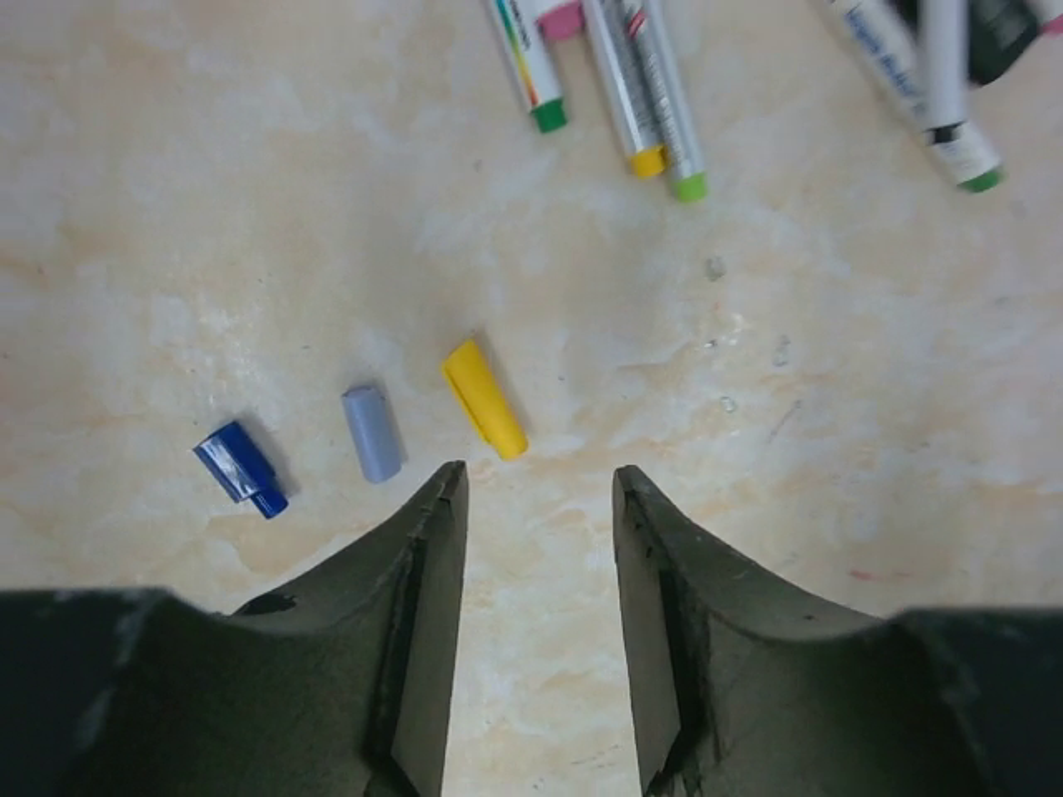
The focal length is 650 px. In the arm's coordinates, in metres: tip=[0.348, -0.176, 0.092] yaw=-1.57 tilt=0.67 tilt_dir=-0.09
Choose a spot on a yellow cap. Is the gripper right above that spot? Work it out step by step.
Yellow cap: at (467, 372)
Going straight down, the gripper lands at: (530, 411)
Offset right in the picture ≈ -0.021 m
Offset up in the picture ≈ 0.016 m
Picture right, in the arm's axes = (cos(yaw), sin(yaw)) = (cos(-1.57), sin(-1.57)) = (0.001, -1.000)
Picture up, in the arm's axes = (-sin(yaw), cos(yaw)) = (1.000, 0.001)
Move = offset right × picture right + offset up × picture up = -0.021 × (0.001, -1.000) + 0.016 × (1.000, 0.001) = (0.016, 0.021) m
New position = tip + move = (0.348, -0.176) + (0.016, 0.021) = (0.364, -0.155) m
Length of the move = √(0.016² + 0.021²) = 0.026 m
Lined up (within 0.02 m)? 0.026 ≥ 0.02, so no
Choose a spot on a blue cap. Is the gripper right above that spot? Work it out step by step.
Blue cap: at (235, 460)
Going straight down, the gripper lands at: (530, 411)
Offset right in the picture ≈ -0.096 m
Offset up in the picture ≈ -0.011 m
Picture right, in the arm's axes = (cos(yaw), sin(yaw)) = (cos(-1.57), sin(-1.57)) = (0.001, -1.000)
Picture up, in the arm's axes = (-sin(yaw), cos(yaw)) = (1.000, 0.001)
Move = offset right × picture right + offset up × picture up = -0.096 × (0.001, -1.000) + (-0.011) × (1.000, 0.001) = (-0.011, 0.096) m
New position = tip + move = (0.348, -0.176) + (-0.011, 0.096) = (0.337, -0.080) m
Length of the move = √((-0.011)² + 0.096²) = 0.097 m
Lined up (within 0.02 m)? 0.097 ≥ 0.02, so no
